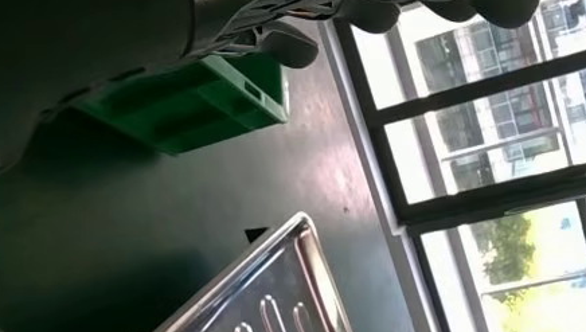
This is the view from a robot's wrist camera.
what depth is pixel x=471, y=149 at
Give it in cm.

Around 306.9 cm.

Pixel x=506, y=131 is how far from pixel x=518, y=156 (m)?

Approximately 0.152 m.

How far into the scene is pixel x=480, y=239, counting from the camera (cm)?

317.2 cm from the camera.

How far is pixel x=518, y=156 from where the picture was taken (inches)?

I'd estimate 117.2 in.

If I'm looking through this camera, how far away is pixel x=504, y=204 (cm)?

I'd estimate 301.6 cm.

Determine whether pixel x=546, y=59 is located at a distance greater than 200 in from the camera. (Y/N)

N

